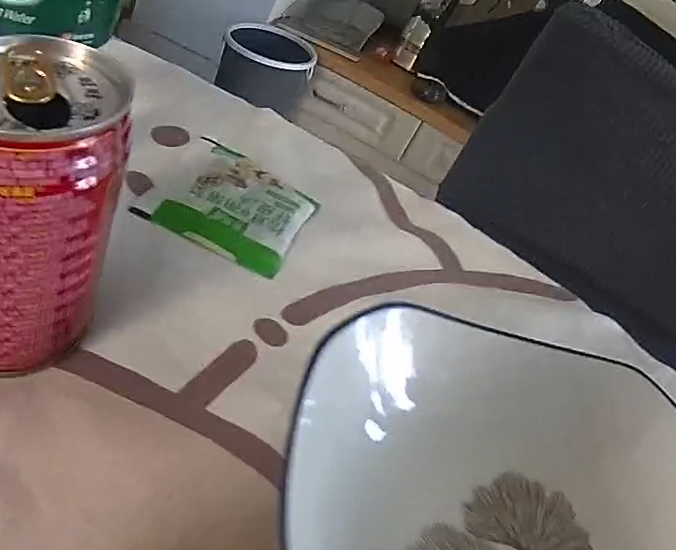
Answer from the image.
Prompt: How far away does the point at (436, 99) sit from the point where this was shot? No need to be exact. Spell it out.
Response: Seventy-four inches

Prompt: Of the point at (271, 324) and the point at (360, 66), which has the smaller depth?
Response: The point at (271, 324)

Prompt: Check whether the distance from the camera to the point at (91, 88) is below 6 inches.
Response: No

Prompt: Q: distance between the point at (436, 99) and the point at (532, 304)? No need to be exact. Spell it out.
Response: Sixty-three inches

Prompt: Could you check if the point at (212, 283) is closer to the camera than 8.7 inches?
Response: No

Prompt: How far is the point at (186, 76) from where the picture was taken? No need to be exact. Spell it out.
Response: Sixteen inches

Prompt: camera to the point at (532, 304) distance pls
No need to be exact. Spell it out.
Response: Fifteen inches

